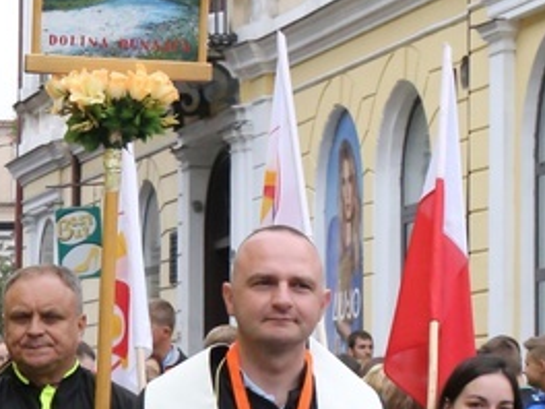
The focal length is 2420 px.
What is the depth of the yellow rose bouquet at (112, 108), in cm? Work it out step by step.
Endpoints: (52, 104), (178, 99)
True size ≈ 36.3 cm
Size in the image = √((178 − 52)² + (104 − 99)²) = 126 px
Distance = focal length × true size ÷ size in the image = 2420 × 36.3 ÷ 126 = 697.2 cm
